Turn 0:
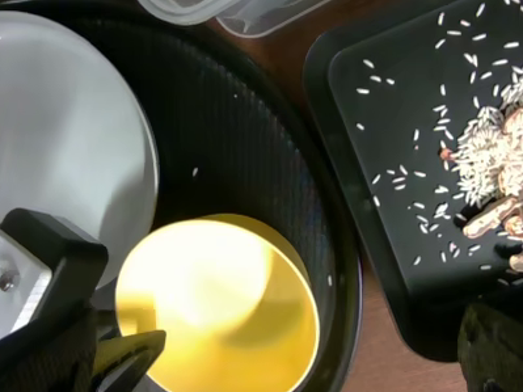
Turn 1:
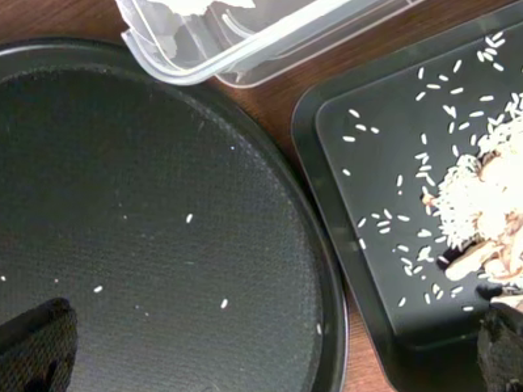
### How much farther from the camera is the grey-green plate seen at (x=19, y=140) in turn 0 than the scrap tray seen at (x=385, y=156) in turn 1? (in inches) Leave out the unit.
1.5

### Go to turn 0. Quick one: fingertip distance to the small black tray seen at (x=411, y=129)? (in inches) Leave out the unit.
6.9

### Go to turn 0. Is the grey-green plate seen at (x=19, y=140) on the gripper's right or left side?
left

